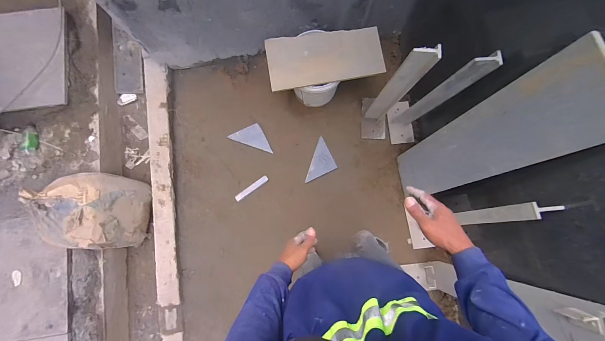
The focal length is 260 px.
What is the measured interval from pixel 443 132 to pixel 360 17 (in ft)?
2.562

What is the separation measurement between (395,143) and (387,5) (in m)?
0.723

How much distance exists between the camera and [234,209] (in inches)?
56.98

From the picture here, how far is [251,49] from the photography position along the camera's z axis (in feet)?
4.984

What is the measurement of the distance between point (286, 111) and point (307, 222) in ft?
2.144

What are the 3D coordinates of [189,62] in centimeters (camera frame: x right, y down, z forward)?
(-65.9, -62.9, 150.5)

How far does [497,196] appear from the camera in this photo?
101.3cm

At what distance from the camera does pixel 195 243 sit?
1414mm

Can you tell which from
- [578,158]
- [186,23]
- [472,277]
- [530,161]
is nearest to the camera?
[472,277]

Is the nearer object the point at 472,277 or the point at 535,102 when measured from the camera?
the point at 472,277

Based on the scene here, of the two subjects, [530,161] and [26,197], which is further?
[26,197]

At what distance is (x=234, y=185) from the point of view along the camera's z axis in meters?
1.466

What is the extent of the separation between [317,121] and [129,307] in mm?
1567

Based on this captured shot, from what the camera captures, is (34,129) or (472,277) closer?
(472,277)

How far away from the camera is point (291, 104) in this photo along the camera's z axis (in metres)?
1.531

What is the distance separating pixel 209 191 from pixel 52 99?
3.333ft

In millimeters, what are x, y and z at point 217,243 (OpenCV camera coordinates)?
(-474, 409, 1437)

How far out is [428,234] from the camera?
505mm

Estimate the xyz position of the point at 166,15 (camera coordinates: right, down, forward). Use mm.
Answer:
(-621, -706, 1175)

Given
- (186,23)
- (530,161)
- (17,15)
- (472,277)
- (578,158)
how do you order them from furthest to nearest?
(17,15) → (186,23) → (530,161) → (578,158) → (472,277)

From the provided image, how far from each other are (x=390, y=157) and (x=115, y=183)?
1563 mm

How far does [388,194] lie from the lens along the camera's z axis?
4.749 feet

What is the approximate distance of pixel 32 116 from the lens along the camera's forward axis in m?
1.446
